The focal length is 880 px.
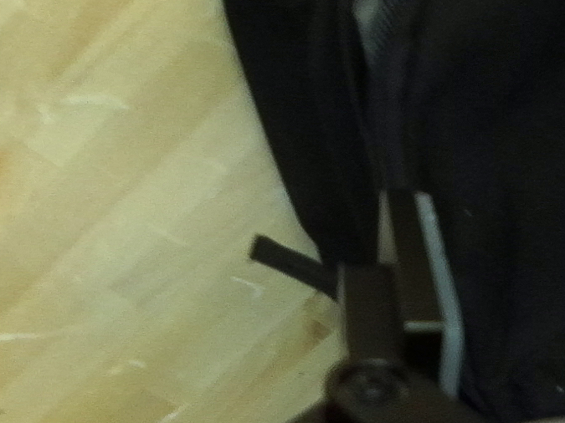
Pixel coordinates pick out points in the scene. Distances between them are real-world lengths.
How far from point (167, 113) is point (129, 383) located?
15.3cm

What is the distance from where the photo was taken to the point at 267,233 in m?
0.418

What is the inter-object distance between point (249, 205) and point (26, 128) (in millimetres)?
105

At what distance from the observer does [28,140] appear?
1.188 ft

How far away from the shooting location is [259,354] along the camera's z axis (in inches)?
18.07

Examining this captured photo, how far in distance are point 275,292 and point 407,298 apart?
312mm

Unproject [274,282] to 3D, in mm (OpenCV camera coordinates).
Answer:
(-4, 35, 435)

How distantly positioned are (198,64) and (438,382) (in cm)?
26.1

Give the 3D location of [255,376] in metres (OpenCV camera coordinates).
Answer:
(-0.014, 0.088, 0.468)

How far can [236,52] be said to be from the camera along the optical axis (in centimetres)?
36.2

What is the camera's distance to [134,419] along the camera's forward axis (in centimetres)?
46.3

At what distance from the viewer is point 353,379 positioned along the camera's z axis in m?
0.116

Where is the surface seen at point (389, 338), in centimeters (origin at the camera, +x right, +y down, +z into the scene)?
(1.6, 1.9, 12.7)

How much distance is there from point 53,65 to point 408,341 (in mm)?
261

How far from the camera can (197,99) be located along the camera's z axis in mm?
370

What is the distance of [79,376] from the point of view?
43.7 cm

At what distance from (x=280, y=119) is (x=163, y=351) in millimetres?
151

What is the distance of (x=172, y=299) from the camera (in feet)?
1.395
